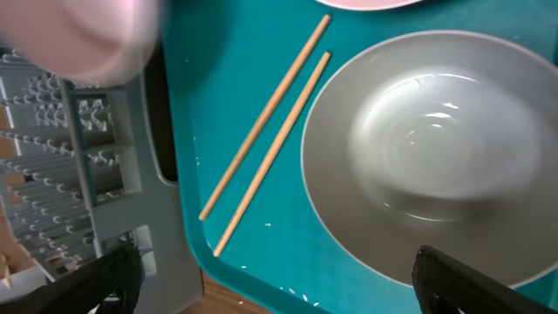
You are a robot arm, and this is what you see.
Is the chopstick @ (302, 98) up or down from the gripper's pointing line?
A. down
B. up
B
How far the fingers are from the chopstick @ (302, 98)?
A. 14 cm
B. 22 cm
A
